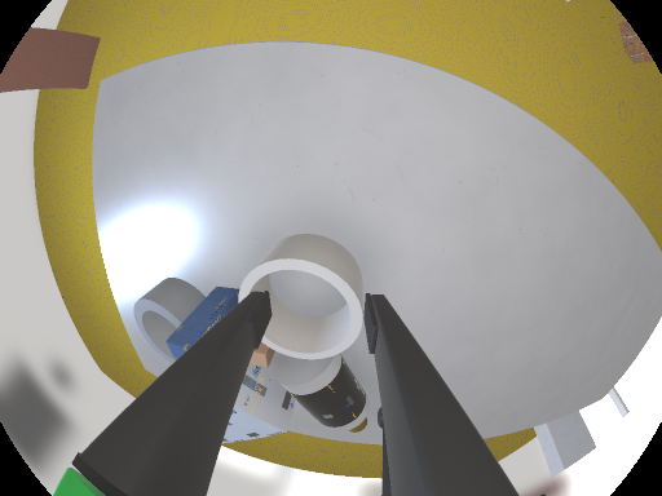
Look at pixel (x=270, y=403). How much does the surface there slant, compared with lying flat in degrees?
90 deg

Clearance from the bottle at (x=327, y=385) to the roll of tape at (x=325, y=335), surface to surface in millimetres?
11 mm

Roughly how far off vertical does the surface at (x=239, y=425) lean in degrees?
90 deg

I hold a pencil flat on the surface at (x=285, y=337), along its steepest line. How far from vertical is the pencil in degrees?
0 deg

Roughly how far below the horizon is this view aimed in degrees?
67 deg

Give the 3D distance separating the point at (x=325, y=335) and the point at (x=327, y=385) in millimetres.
45 mm

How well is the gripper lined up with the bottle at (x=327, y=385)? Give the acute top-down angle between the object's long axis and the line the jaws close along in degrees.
66 deg

